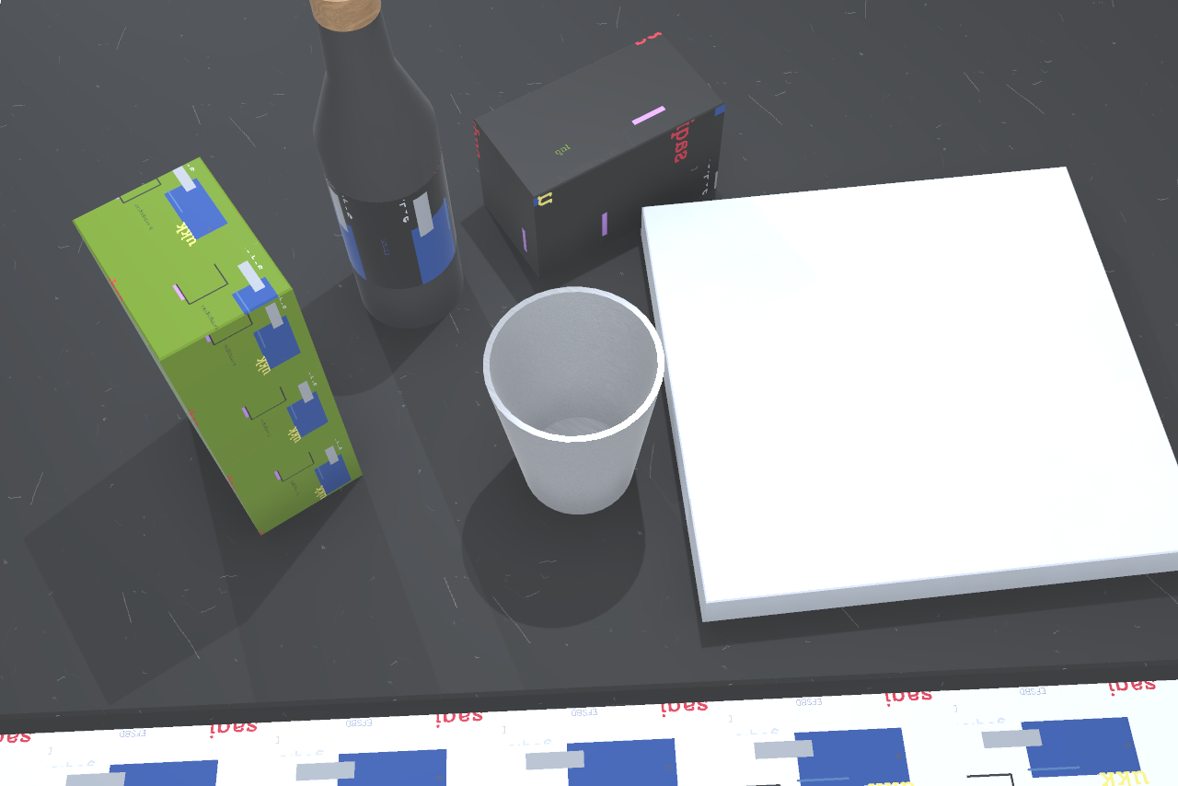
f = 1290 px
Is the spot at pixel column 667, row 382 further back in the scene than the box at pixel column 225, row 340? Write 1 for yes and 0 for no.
1
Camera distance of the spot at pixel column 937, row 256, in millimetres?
Close to 721 millimetres.
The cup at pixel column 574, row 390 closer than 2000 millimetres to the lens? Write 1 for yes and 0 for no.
1
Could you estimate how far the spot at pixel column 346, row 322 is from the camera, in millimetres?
738 millimetres or so.
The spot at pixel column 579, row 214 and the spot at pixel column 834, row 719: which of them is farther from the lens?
Probably the spot at pixel column 834, row 719.
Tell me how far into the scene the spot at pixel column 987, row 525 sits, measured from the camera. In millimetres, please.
It's 640 millimetres away.
